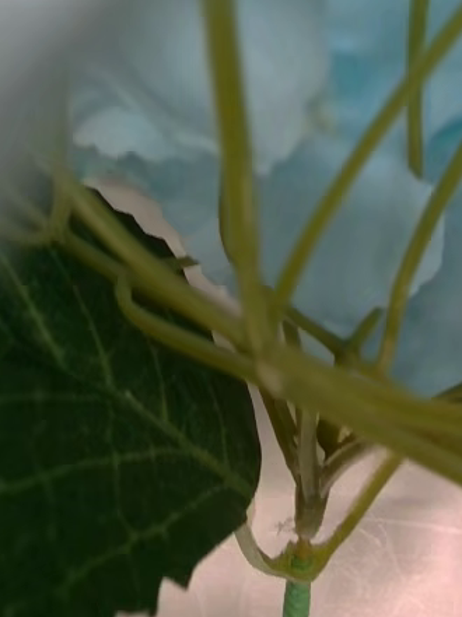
Question: If I'm looking through this camera, how far away is pixel (210, 600) (cm)? Round it. Number only.
Answer: 12

Question: Range to pixel (387, 551) (cm)? Round it. Number only.
Answer: 11

Question: At what distance from the camera does pixel (276, 588) appear (cm)? Round it. Number only.
Answer: 12

Question: what is distance between pixel (399, 589) and pixel (360, 515)
I need it in cm. Round it. Number only.
Answer: 2

Question: camera to pixel (399, 589) distance pls
I need it in cm. Round it. Number only.
Answer: 12

Question: Estimate depth: pixel (360, 515). I need it in cm. Round it. Number only.
Answer: 11

Question: distance from pixel (210, 600) to pixel (387, 551) (cm)? Round it. Number only.
Answer: 4

